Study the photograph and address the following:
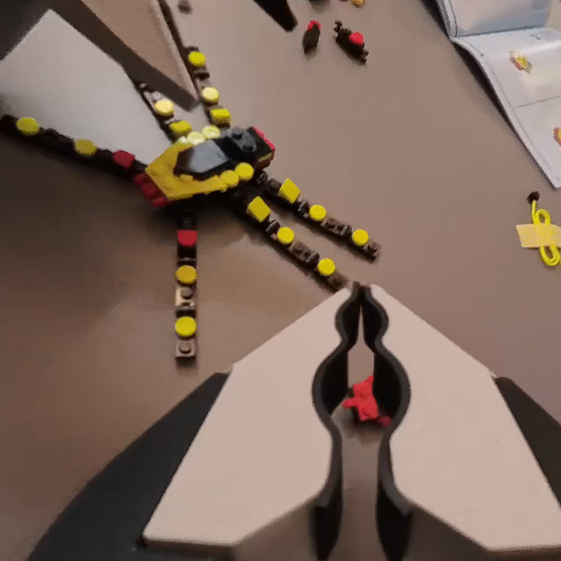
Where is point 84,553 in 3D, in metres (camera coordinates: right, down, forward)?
(-0.026, 0.038, 0.065)

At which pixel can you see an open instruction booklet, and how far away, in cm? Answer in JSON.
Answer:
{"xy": [516, 34], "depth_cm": 34.0}

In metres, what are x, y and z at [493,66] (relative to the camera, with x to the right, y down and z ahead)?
(0.149, -0.144, 0.312)

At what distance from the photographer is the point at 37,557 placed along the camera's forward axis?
65 mm

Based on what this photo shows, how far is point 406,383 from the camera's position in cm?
9.0

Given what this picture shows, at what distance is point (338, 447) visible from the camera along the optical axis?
7.4 centimetres

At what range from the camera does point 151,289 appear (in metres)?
0.210

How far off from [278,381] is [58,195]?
0.556 ft

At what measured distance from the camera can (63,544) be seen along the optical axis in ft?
0.218

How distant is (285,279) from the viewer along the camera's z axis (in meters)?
0.222

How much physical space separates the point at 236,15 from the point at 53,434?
0.248 m

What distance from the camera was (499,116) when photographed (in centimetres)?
30.2

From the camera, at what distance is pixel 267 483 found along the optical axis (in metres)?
0.070
